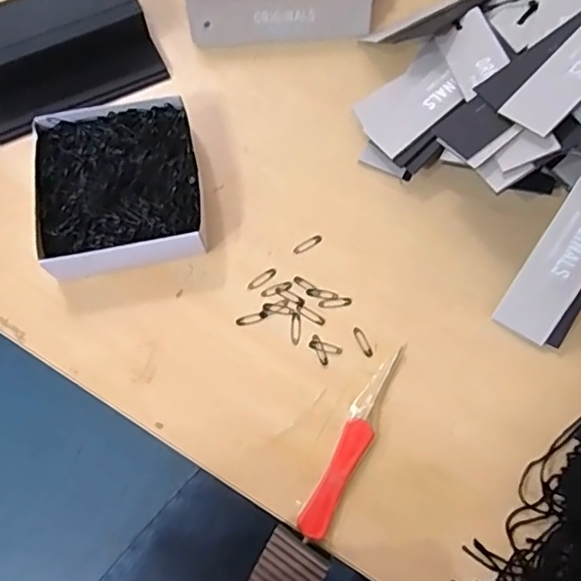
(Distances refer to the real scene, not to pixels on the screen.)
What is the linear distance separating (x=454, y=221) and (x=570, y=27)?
4.93 inches

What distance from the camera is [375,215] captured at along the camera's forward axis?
1.178 feet

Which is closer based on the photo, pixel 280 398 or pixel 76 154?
pixel 280 398

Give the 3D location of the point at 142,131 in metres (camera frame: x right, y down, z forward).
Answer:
(-0.095, -0.102, 0.363)

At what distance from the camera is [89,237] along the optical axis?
335 mm

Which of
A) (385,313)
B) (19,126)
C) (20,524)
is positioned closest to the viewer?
(385,313)

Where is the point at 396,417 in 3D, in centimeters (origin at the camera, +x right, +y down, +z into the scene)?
(5.9, 7.1, 31.6)

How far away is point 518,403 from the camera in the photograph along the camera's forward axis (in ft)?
1.035

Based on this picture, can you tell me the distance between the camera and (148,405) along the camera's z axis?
0.321m

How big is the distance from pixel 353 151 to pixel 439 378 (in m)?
0.159

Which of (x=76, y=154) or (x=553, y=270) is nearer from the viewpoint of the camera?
(x=553, y=270)

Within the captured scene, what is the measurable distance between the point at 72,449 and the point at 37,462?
6.4cm

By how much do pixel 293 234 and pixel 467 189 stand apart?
116 millimetres

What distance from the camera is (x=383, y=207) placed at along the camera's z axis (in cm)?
36.1

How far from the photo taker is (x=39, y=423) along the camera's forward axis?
101.9 centimetres

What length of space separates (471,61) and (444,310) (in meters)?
0.156

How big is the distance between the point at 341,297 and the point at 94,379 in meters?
0.152

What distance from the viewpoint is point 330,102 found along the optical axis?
1.288 feet

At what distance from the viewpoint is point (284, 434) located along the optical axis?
0.314m

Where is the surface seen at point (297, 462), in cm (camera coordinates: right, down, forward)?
(0.4, 9.4, 30.9)

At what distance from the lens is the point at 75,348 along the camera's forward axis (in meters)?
0.335

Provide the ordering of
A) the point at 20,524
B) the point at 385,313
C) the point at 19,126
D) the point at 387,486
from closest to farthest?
the point at 387,486 → the point at 385,313 → the point at 19,126 → the point at 20,524

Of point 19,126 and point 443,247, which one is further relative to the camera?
point 19,126
